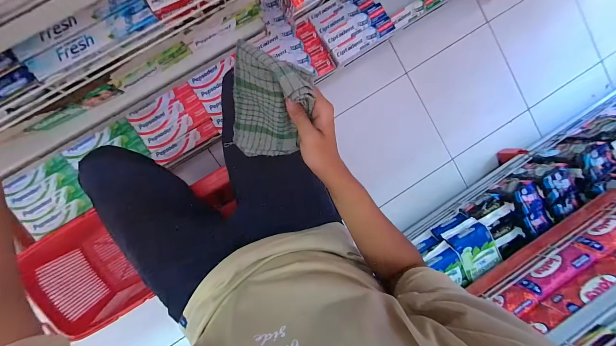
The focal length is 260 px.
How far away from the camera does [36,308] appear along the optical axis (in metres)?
0.678

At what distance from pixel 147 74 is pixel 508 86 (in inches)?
49.94

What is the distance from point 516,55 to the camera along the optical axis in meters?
1.237

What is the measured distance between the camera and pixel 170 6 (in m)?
0.369

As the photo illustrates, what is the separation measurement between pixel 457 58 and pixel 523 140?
44.9cm

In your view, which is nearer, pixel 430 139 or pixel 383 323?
pixel 383 323

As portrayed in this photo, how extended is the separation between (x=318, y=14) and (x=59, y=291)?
113.4 cm

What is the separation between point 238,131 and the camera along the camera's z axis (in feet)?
1.163

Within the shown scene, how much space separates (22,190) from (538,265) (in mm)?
1366

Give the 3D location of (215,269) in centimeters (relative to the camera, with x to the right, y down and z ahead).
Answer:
(-14.5, 15.2, 41.0)

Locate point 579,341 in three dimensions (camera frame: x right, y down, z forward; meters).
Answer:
(0.509, 0.316, 0.490)

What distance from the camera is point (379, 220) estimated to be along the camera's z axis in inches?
14.98

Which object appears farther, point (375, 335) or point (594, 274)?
point (594, 274)

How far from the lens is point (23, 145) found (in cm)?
48.6

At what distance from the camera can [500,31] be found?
50.25 inches

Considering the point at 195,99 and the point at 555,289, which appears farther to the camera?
the point at 195,99

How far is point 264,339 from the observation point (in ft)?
0.923

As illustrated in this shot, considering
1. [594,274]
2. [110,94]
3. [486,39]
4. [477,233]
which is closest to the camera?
[110,94]

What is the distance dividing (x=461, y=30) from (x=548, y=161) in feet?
2.085

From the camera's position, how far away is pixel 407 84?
1.063 meters

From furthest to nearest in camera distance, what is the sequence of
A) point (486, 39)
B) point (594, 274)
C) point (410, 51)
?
point (410, 51) → point (486, 39) → point (594, 274)

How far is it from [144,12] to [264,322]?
441 millimetres

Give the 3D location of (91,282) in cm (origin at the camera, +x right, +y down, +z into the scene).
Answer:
(-71.5, 36.4, 86.2)
